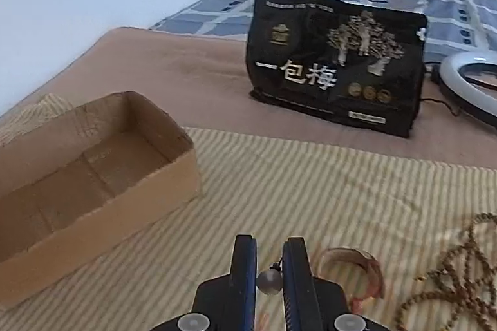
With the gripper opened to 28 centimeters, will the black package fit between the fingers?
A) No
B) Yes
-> B)
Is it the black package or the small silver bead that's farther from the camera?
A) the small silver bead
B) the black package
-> B)
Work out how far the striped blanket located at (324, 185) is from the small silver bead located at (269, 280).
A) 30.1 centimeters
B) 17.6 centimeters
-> A)
